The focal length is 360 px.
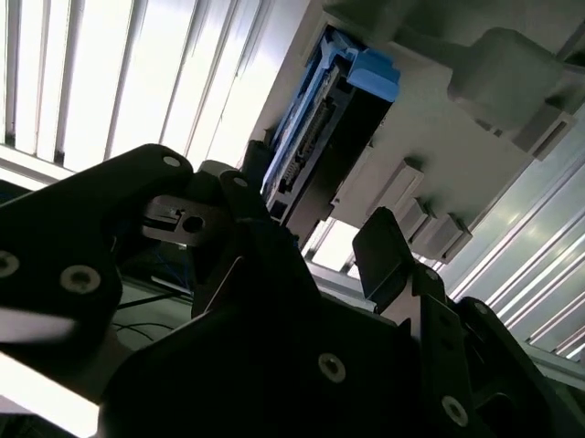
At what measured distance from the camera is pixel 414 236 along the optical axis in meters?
0.30

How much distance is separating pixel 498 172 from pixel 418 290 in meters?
0.23

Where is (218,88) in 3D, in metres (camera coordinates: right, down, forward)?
(-0.055, -0.098, 0.273)

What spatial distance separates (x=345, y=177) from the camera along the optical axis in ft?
0.45

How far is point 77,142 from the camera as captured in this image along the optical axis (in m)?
0.30

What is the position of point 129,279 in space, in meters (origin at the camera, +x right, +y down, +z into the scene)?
(-0.604, 0.234, 1.341)

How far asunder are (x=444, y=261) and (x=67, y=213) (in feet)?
1.00

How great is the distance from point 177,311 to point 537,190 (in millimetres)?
1292

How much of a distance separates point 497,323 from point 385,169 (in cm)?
19.6

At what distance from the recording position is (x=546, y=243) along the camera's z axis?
0.34 metres

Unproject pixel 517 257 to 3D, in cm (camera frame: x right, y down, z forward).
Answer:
(21.8, 3.9, 34.6)

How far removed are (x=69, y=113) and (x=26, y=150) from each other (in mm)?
56

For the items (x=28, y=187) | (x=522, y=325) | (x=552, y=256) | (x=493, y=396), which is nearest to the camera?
(x=493, y=396)

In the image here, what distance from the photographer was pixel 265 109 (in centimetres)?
27.5

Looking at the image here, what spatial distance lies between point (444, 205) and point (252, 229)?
0.863 feet

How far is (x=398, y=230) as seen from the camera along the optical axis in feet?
0.46

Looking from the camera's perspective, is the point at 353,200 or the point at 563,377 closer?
the point at 353,200

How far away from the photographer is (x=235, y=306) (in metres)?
0.08

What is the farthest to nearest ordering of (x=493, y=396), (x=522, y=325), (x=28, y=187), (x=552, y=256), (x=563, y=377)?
(x=563, y=377) → (x=522, y=325) → (x=552, y=256) → (x=28, y=187) → (x=493, y=396)

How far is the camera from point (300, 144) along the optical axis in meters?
0.14

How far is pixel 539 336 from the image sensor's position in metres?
0.40

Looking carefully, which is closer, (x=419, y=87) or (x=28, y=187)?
(x=419, y=87)

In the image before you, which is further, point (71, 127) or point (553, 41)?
point (71, 127)
